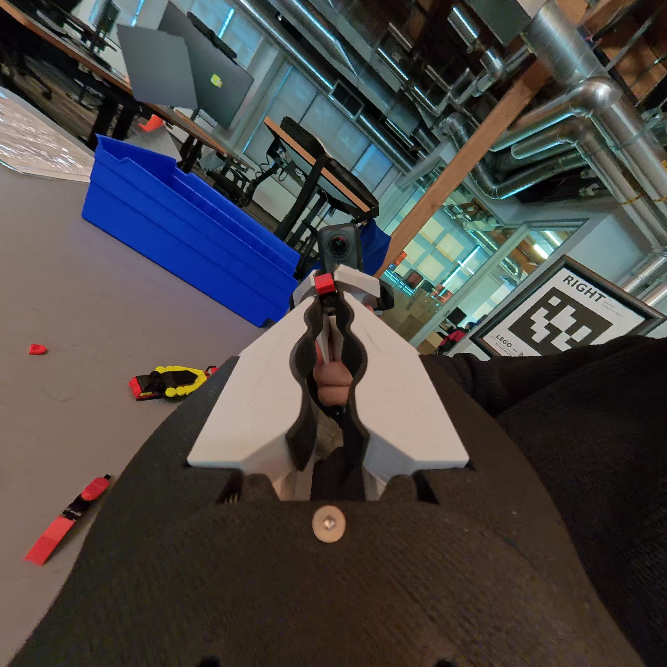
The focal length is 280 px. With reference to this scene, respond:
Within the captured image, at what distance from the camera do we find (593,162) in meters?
2.12

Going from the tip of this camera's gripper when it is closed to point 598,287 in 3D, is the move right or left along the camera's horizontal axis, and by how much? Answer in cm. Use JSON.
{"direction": "right", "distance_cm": 64.2}

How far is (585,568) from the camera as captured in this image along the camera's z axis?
170 mm

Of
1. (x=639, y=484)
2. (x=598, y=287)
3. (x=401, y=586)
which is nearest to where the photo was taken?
(x=401, y=586)

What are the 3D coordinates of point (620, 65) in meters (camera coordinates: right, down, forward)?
(2.249, -2.094, 2.189)

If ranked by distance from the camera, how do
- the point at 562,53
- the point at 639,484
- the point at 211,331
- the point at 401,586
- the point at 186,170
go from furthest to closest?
the point at 186,170
the point at 562,53
the point at 211,331
the point at 639,484
the point at 401,586

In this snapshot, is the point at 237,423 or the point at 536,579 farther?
the point at 237,423

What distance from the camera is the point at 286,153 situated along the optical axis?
1.66 meters

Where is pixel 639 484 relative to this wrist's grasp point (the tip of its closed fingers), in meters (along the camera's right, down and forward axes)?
(0.203, 0.115, 0.033)

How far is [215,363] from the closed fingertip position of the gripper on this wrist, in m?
0.21

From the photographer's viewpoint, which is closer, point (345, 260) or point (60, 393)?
point (60, 393)

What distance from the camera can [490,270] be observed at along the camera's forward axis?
3738 mm

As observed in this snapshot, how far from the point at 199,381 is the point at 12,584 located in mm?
150

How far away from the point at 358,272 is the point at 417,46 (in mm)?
4937

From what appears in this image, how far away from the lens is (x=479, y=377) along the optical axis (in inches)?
15.19

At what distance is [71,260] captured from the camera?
0.29 metres

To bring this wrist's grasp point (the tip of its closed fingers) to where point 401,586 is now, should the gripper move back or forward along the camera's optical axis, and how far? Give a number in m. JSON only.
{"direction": "back", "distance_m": 0.110}

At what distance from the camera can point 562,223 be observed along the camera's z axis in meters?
2.92

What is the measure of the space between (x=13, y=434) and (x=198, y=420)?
0.548 feet

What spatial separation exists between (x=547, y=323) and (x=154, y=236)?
87.1cm

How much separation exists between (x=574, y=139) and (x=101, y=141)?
297.1 cm

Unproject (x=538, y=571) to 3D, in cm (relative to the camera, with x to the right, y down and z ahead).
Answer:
(3.5, 4.0, 4.8)

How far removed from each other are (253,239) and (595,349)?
56.5 centimetres

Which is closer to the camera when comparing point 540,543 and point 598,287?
point 540,543

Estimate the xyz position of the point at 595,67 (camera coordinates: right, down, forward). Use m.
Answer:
(1.771, -1.799, 1.893)

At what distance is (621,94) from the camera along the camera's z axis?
67.86 inches

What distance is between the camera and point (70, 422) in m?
0.18
